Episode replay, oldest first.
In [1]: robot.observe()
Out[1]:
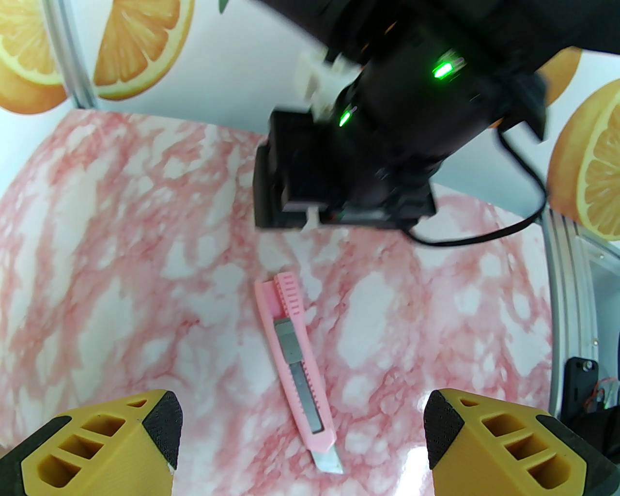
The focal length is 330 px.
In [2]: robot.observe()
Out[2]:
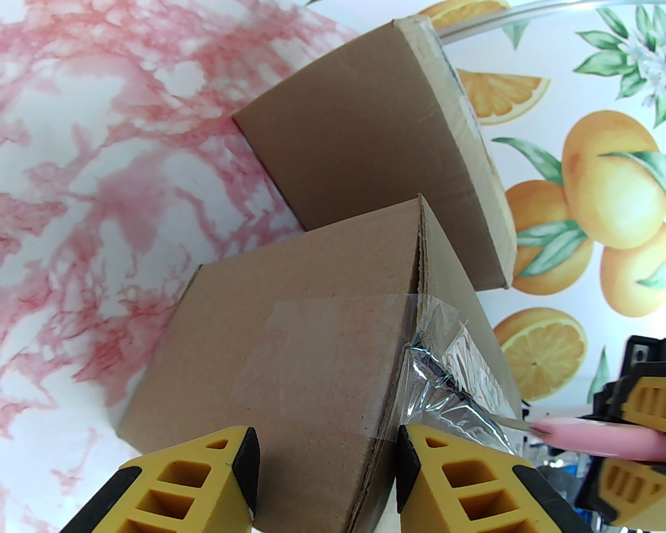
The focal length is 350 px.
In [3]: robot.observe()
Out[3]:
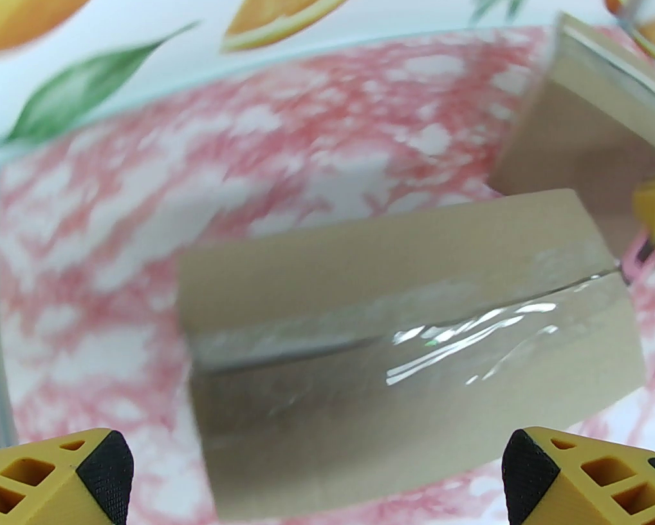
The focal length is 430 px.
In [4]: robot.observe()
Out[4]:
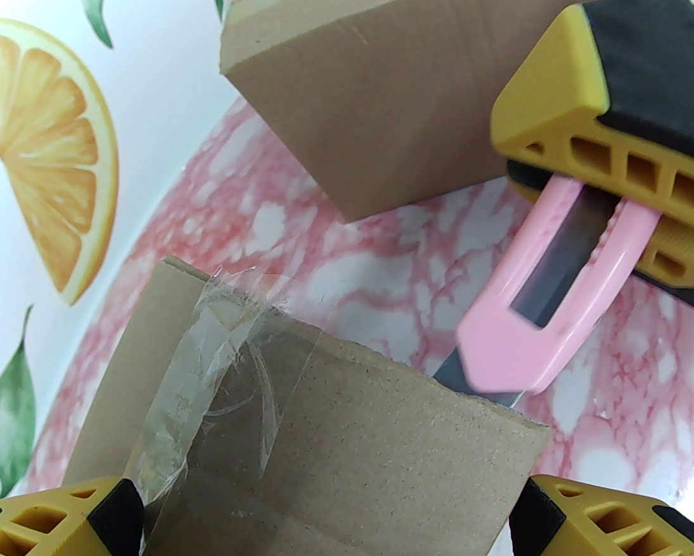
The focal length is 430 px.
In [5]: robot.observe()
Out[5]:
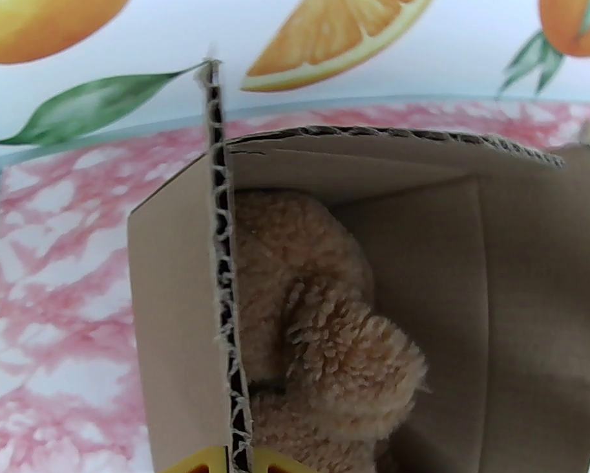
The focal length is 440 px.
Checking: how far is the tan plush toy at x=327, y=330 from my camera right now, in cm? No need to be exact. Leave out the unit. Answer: 17
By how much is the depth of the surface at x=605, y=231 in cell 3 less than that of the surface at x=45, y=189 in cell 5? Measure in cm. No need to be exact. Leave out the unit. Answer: 8
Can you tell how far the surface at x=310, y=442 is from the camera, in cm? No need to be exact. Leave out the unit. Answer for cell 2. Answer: 9
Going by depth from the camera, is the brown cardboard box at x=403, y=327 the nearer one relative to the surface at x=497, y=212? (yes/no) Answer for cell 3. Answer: Yes
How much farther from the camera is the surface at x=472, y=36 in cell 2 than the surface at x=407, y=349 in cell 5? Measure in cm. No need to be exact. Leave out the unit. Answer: 45
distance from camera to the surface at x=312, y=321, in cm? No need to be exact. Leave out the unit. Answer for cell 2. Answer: 12
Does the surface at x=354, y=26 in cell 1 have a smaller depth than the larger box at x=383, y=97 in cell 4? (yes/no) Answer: Yes
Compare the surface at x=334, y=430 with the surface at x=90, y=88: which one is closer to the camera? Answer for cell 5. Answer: surface at x=334, y=430
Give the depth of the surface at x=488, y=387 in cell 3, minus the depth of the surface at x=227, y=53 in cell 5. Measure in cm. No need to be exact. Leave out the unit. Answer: -27
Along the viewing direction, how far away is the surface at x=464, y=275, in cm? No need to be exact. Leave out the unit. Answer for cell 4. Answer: 27
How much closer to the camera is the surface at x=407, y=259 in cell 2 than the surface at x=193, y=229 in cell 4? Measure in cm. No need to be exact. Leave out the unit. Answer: 29
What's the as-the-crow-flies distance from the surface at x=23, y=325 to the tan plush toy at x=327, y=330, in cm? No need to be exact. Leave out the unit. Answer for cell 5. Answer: 37
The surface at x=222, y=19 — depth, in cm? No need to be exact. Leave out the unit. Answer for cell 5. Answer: 41
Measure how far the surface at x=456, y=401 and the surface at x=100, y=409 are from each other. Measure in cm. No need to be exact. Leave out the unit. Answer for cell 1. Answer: 10
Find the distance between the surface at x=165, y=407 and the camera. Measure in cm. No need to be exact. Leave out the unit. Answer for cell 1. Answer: 8
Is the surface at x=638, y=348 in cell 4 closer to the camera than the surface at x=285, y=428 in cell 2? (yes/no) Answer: No
